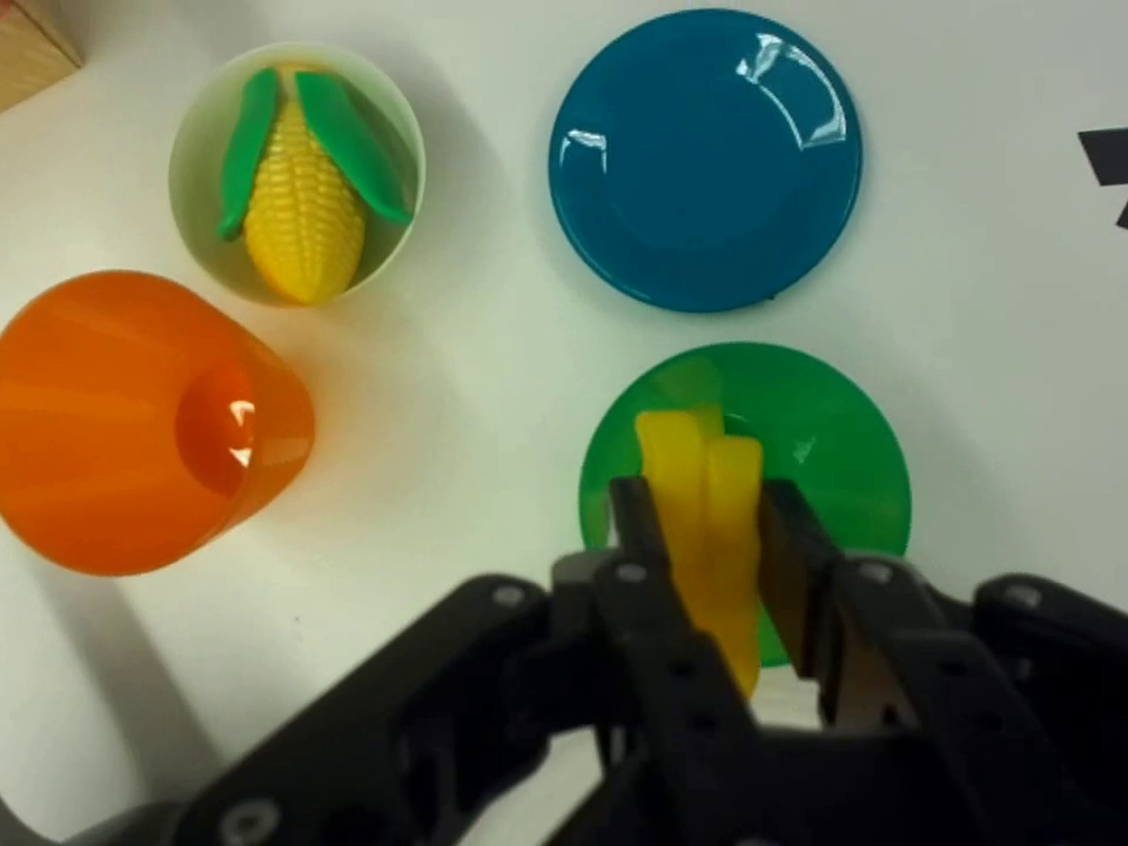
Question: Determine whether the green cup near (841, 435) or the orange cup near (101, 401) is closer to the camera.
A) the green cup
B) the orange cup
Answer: A

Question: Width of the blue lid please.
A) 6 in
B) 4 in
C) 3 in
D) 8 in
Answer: B

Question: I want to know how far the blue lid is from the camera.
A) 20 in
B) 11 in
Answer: B

